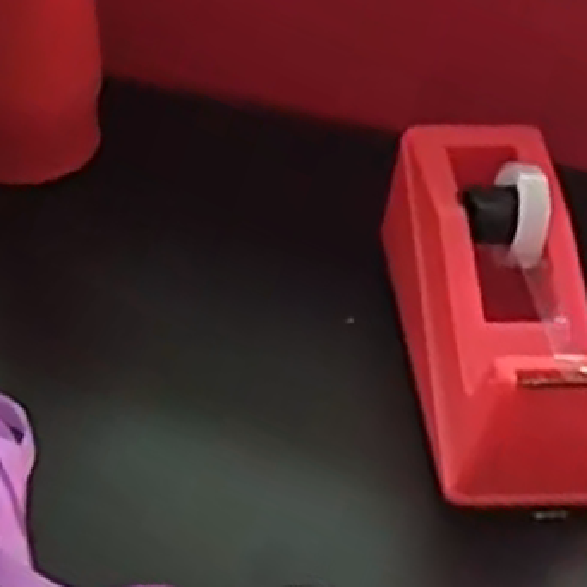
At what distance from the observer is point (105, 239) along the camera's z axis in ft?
2.506

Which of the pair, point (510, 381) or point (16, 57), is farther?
point (16, 57)

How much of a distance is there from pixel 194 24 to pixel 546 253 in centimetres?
29.1

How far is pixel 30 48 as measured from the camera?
543 millimetres

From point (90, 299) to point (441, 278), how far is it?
333 mm

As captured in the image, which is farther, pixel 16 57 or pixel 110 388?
pixel 110 388

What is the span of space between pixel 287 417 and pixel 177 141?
21.5cm

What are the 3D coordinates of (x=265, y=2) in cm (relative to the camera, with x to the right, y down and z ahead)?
(-1.6, -16.7, 71.9)

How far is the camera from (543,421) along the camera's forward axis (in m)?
0.446

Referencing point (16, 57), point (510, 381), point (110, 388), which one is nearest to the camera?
point (510, 381)

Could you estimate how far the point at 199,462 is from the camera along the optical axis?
855mm

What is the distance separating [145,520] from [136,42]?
0.335 metres

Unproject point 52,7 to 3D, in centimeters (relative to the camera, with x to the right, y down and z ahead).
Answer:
(-10.5, -12.4, 53.8)

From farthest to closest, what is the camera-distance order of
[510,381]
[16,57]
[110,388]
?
[110,388] > [16,57] > [510,381]

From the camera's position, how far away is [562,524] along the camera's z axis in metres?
0.487

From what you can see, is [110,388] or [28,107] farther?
[110,388]

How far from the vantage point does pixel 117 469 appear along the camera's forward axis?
824 mm

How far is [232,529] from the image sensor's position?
34.60 inches

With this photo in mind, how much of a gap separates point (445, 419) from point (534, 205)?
0.295 feet

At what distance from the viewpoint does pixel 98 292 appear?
0.771 m

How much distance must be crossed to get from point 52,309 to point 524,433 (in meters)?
0.381

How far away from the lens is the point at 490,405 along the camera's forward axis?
44.5cm

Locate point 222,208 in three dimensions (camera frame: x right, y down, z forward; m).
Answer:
(-0.046, -0.055, 0.806)
